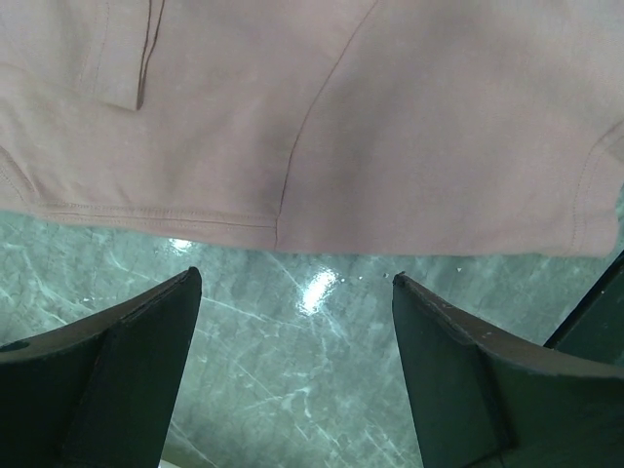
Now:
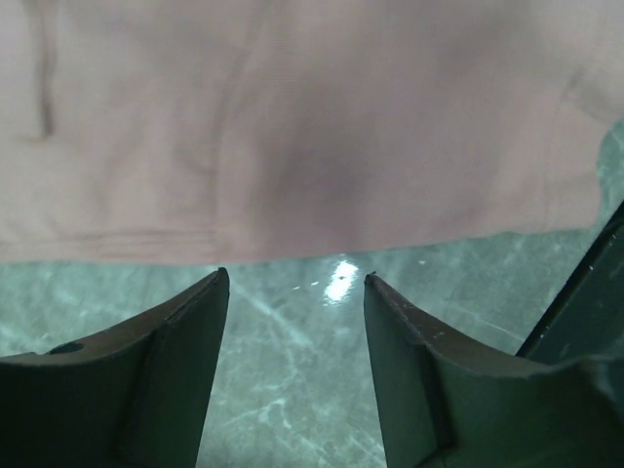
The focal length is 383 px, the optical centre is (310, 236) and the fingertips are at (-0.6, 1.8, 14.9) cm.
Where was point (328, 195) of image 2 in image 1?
[386, 200]
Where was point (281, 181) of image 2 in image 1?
[347, 182]
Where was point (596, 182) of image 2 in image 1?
[615, 218]
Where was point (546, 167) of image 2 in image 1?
[575, 199]
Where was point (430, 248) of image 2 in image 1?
[468, 258]
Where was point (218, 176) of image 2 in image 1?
[292, 170]
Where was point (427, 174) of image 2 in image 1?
[475, 191]
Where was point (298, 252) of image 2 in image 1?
[351, 247]
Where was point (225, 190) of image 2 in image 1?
[296, 183]
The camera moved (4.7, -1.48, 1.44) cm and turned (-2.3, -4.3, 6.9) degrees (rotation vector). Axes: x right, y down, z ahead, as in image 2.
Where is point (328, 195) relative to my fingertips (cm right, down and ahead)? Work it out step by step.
In image 1: (386, 200)
Lens distortion: small
Without the rotation = (386, 200) rotated by (2.3, 4.3, -6.9) degrees = (411, 173)
Disparity in x = 411 - 328 = 83 px
Pixels from centre = 411 - 310 = 101 px
Depth = (focal length × move right - pixels from centre × move ahead) / disparity = (383 × 4.7 - 101 × 1.44) / 83 = (1800.1 - 145.44) / 83 = 1654.66 / 83 = 19.9 cm
Right of the camera = (x - centre x) × depth / focal length = (328 - 310) × 19.9 / 383 = 0.9 cm
Down from the camera = (y - centre y) × depth / focal length = (195 - 236) × 19.9 / 383 = -2.1 cm
Offset = (right, down, depth) - fingertips = (0.9, -2.1, 19.9) - (-0.6, 1.8, 14.9) = (1.5, -3.9, 5.0) cm
Between the fingers? no
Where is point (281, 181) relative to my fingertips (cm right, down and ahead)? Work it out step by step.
In image 1: (347, 182)
Lens distortion: small
Without the rotation = (347, 182) rotated by (2.3, 4.3, -6.9) degrees = (369, 160)
Disparity in x = 369 - 281 = 88 px
Pixels from centre = 369 - 310 = 59 px
Depth = (focal length × move right - pixels from centre × move ahead) / disparity = (383 × 4.7 - 59 × 1.44) / 88 = (1800.1 - 84.96) / 88 = 1715.14 / 88 = 19.5 cm
Right of the camera = (x - centre x) × depth / focal length = (281 - 310) × 19.5 / 383 = -1.5 cm
Down from the camera = (y - centre y) × depth / focal length = (181 - 236) × 19.5 / 383 = -2.8 cm
Offset = (right, down, depth) - fingertips = (-1.5, -2.8, 19.5) - (-0.6, 1.8, 14.9) = (-0.9, -4.6, 4.6) cm
Between the fingers? no
